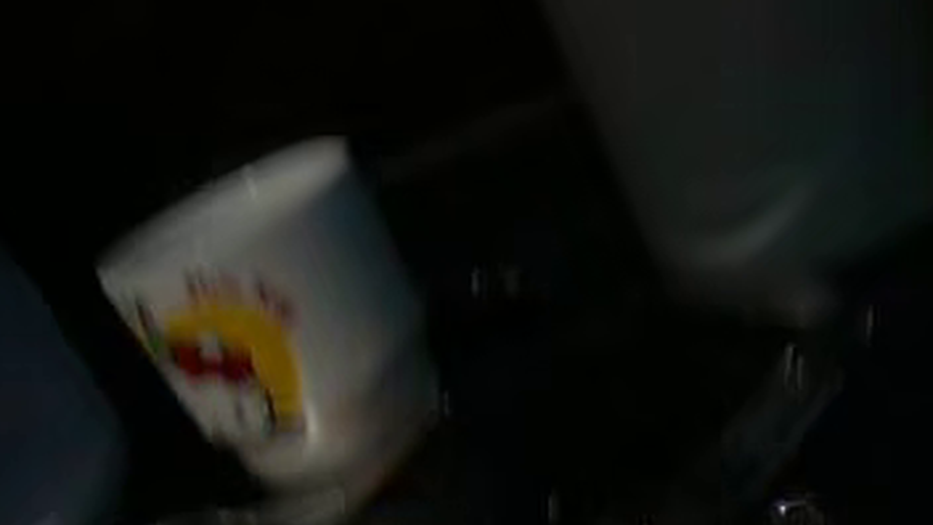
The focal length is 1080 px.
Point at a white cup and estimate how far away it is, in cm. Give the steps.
Location: (266, 292)
Edges: (186, 409), (402, 265)
Size in the image = √((402 - 186)² + (409 - 265)²) = 260 px
Physical size ≈ 7.9 cm
Distance from the camera = focal length · physical size / size in the image = 1080 · 7.9 / 260 = 32.8 cm
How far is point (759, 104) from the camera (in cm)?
29.1
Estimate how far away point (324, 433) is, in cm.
32.0
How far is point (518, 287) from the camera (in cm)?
39.4
